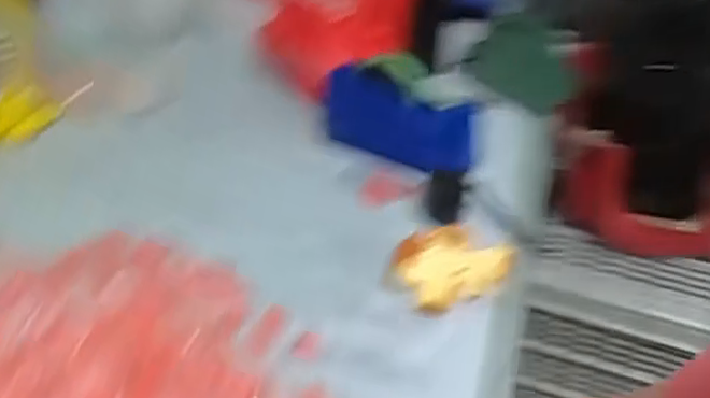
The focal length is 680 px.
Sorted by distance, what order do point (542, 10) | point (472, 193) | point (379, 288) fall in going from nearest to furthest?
point (379, 288) < point (472, 193) < point (542, 10)

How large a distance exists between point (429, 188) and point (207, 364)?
32.2 centimetres

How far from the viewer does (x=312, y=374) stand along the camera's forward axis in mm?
592

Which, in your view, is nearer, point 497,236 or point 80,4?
point 497,236

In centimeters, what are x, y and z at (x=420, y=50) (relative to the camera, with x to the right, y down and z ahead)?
(11.2, -25.6, 117.6)

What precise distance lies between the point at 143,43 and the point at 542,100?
650 millimetres

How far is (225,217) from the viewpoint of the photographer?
847 mm

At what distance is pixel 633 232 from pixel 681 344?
6.03 inches

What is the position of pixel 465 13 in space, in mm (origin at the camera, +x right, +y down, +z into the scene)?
(195, -329, 1216)

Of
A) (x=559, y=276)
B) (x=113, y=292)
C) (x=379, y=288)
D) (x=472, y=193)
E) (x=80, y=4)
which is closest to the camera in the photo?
(x=113, y=292)

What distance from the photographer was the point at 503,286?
27.01 inches

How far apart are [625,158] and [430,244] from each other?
313 mm

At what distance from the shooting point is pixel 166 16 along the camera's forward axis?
3.493ft

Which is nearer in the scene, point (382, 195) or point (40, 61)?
point (382, 195)

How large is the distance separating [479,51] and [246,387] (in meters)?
0.77

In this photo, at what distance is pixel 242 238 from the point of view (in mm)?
821

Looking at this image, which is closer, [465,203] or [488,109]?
[465,203]

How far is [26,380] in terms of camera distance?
480 millimetres

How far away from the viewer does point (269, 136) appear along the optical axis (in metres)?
0.94

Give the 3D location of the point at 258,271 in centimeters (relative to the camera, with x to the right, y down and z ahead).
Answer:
(-10.9, 8.2, 77.0)

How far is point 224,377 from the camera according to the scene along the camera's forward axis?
1.805 ft

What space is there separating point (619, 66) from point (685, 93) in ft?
0.77

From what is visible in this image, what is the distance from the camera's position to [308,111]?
96.5 centimetres
